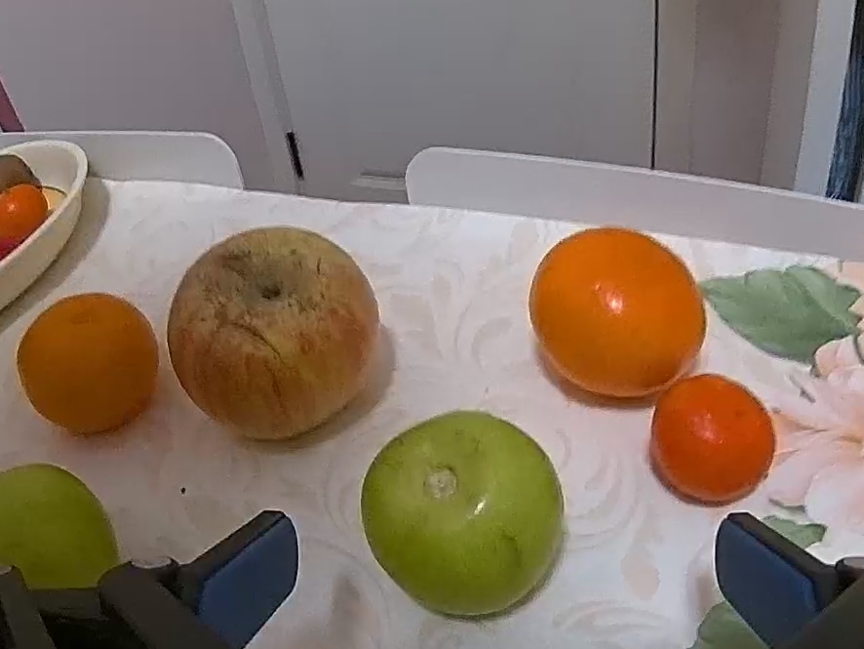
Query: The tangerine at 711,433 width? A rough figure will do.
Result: The tangerine at 711,433 is roughly 39 millimetres across.
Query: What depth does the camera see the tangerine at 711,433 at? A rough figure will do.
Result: The camera depth at the tangerine at 711,433 is 209 millimetres.
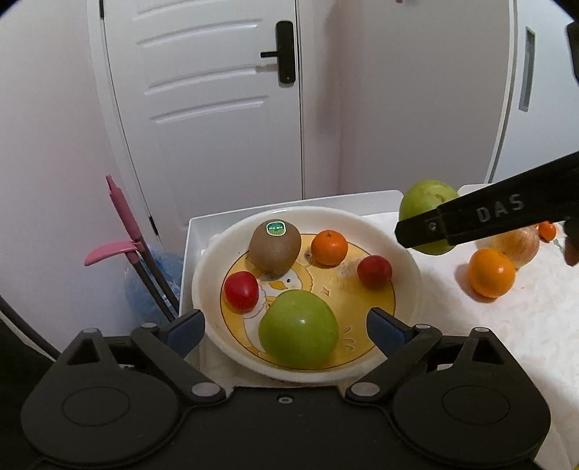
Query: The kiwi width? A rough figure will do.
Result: The kiwi is roughly 48 millimetres across.
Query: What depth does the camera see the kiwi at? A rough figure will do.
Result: The camera depth at the kiwi is 255 millimetres.
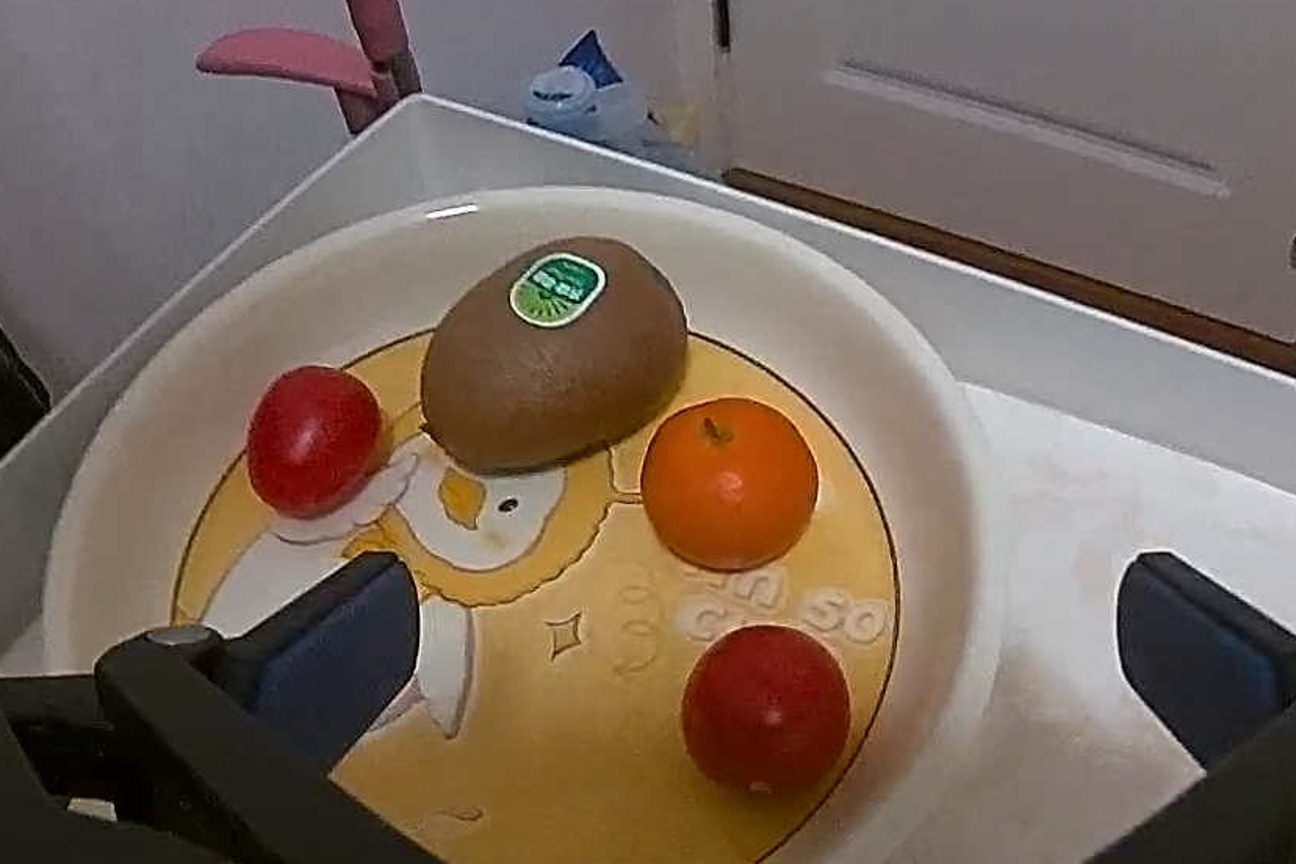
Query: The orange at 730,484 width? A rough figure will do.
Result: The orange at 730,484 is roughly 37 millimetres across.
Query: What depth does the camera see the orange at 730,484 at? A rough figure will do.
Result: The camera depth at the orange at 730,484 is 238 millimetres.
